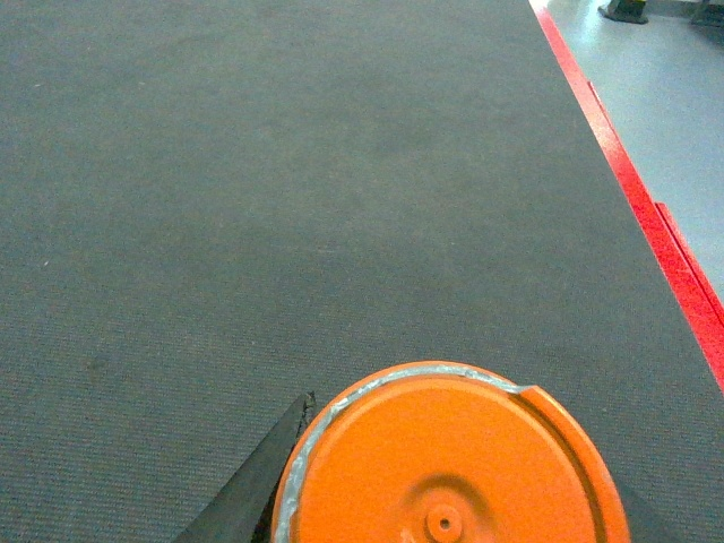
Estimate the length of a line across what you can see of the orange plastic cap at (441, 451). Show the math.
Actual size: about 4.5 cm
Endpoints: (292, 451), (597, 451)
Size in the image = 597 - 292 = 305 px
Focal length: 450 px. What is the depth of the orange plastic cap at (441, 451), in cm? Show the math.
Distance from the camera = focal length * actual size / size in the image = 450 * 4.5 / 305 = 6.6 cm
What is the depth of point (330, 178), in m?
0.404
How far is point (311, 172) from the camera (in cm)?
40.9
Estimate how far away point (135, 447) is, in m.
0.234
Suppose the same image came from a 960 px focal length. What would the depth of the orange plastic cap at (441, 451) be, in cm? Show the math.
Distance from the camera = focal length * actual size / size in the image = 960 * 4.5 / 305 = 14.2 cm
